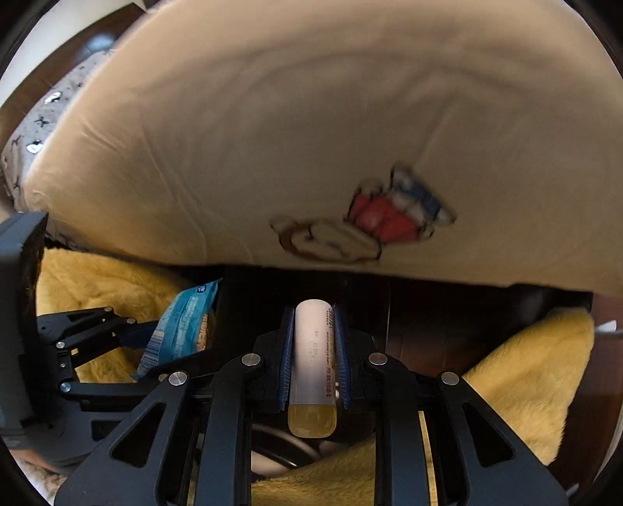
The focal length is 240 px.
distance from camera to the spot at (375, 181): 10.1 cm
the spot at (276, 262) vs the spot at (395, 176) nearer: the spot at (395, 176)
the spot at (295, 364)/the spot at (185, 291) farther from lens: the spot at (185, 291)
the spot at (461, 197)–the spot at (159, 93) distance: 14.8 cm
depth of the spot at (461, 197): 9.5 cm
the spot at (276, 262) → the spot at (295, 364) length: 12.9 cm
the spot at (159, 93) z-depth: 7.3 cm
